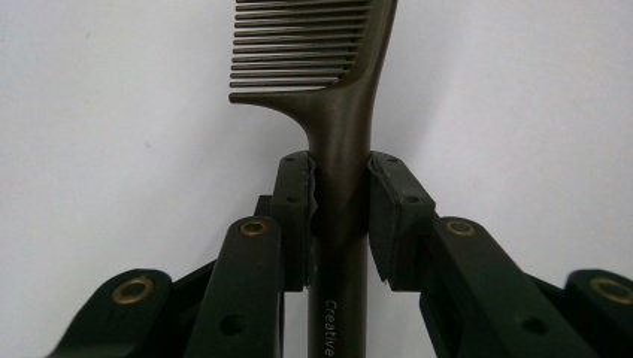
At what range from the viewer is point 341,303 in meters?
0.090

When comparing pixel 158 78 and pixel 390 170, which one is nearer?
pixel 390 170

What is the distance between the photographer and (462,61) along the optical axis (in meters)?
0.158

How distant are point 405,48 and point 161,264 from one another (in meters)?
0.151

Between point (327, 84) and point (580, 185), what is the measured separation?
0.424 feet

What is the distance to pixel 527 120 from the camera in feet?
0.492

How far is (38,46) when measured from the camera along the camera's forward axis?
164mm

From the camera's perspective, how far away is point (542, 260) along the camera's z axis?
13.4 centimetres

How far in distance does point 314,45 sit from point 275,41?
11 mm

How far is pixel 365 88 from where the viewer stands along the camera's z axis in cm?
8.7

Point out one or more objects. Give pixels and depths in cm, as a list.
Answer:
- bare white tabletop (112, 112): 15.5 cm
- comb (339, 112): 8.7 cm

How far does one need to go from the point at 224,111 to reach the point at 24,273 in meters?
0.110

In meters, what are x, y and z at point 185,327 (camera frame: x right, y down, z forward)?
(-0.025, 0.028, 0.061)

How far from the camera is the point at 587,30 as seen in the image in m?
0.161

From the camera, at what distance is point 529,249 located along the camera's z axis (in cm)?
13.6

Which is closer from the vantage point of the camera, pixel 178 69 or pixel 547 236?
pixel 547 236

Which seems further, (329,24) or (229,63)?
(229,63)

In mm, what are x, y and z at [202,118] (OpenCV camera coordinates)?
(-54, -29, 153)
